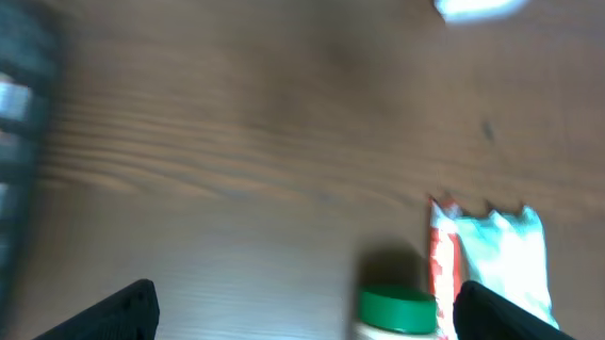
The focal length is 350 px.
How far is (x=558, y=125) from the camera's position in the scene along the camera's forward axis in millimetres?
350

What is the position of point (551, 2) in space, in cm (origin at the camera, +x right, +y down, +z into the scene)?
(26.4, -17.8, 36.7)

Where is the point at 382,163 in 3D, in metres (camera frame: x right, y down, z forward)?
(0.077, -0.006, 0.333)

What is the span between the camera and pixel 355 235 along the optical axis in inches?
12.70

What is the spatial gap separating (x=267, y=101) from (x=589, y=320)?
37.4 cm

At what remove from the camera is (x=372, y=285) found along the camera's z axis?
12.51 inches

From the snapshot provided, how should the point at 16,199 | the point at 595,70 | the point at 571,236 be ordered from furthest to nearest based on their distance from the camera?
the point at 595,70, the point at 571,236, the point at 16,199

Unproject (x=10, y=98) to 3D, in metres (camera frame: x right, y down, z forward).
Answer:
(-0.241, -0.059, 0.284)

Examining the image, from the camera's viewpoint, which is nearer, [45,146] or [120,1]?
[45,146]

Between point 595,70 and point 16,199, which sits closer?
point 16,199

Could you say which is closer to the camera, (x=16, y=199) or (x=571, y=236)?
(x=16, y=199)

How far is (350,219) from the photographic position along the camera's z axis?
0.324 m

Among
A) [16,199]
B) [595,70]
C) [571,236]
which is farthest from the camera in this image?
[595,70]

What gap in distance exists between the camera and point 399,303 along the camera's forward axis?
25.8 cm

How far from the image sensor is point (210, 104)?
330mm

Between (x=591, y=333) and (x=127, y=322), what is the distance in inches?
16.51

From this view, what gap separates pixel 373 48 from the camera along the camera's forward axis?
0.347 metres

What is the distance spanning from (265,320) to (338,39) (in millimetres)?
276

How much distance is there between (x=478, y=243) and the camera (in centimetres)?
30.2

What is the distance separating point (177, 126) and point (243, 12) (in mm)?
130

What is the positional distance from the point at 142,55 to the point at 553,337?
0.363 metres

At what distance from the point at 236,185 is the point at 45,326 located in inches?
8.06

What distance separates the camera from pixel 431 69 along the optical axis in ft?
1.143
